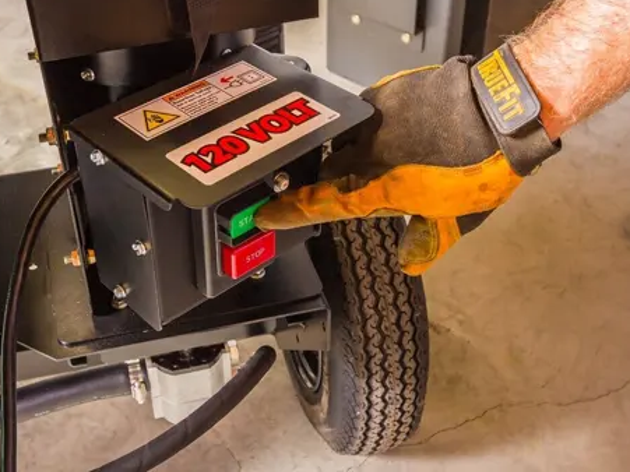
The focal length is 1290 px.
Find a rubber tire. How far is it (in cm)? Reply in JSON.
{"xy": [366, 341], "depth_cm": 114.2}
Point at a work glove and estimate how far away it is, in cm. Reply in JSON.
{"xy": [426, 158], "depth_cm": 97.4}
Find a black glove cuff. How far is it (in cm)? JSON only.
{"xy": [511, 111], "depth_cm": 93.8}
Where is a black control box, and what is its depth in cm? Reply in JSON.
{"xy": [203, 175], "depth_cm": 90.2}
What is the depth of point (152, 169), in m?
0.909
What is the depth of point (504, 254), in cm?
155.4
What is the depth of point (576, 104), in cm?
92.8
